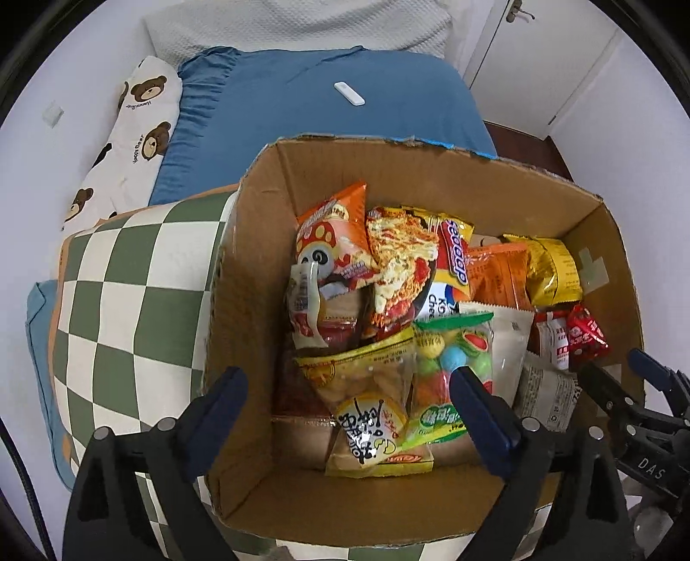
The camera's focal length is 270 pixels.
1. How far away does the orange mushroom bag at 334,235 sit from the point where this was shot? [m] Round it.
~0.18 m
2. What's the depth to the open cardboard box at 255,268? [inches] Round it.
~7 in
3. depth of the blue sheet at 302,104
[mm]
~717 mm
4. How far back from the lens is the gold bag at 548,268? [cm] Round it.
~20 cm
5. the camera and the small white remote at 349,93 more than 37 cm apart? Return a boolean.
True
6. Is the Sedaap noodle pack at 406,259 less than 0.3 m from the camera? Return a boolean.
True
